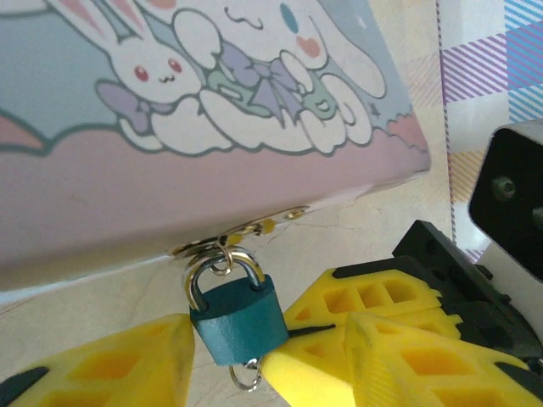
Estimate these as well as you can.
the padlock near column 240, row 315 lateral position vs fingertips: 0.8cm to the left
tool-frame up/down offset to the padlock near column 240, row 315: 0.4cm up
